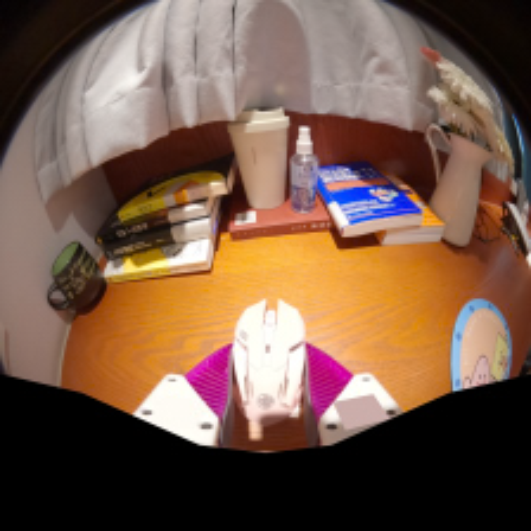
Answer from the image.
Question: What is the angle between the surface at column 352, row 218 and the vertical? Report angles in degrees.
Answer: 81°

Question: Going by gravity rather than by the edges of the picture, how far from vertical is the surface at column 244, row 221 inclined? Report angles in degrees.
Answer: 85°

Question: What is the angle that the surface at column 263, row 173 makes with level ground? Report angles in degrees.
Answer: 84°

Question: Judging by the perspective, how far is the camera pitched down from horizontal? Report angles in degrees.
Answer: 47°

